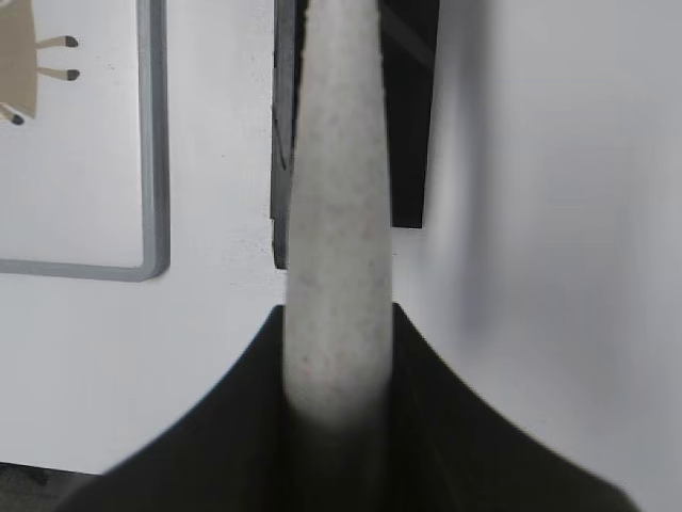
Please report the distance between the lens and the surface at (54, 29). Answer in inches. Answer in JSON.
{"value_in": 10.3}
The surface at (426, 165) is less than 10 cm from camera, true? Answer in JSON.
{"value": false}
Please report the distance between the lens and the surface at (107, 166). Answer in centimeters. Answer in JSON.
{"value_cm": 27.2}
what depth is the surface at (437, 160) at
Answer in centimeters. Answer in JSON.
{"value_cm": 26.0}
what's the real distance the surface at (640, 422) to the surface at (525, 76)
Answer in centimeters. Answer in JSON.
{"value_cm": 18.7}
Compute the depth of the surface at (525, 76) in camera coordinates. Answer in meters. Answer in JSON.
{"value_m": 0.248}
